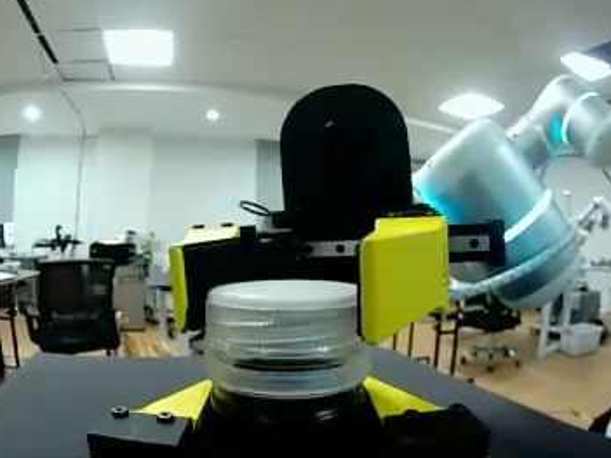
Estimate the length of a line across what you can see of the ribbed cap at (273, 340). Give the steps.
True size ≈ 4.1 cm
Endpoints: (206, 340), (362, 340)
Size in pixels = 362 - 206 = 156 px
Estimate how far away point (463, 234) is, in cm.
14.2
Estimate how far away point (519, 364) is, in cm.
251.7
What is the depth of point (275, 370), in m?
0.083
